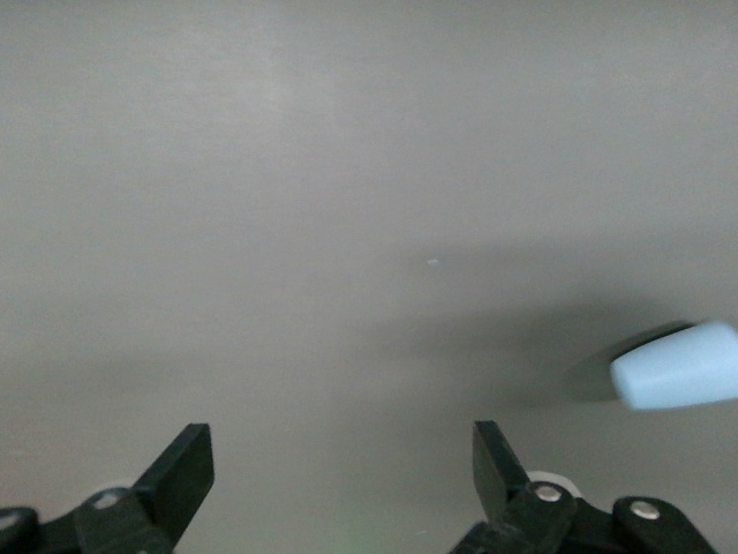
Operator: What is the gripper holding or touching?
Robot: Nothing
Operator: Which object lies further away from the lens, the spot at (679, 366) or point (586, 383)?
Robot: Point (586, 383), I'd say.
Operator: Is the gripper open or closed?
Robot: The gripper is open, with its two fingers spread well apart.
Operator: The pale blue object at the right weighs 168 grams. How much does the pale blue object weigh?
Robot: 168 grams
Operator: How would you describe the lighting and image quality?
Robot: The lighting is dim and soft, and the image looks slightly grainy.
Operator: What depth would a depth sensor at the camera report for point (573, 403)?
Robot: Estimated at 51.1 centimetres.
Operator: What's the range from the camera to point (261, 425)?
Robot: I'd estimate 52.6 centimetres.
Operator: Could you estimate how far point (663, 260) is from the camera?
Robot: It's roughly 46.6 centimetres from the lens.
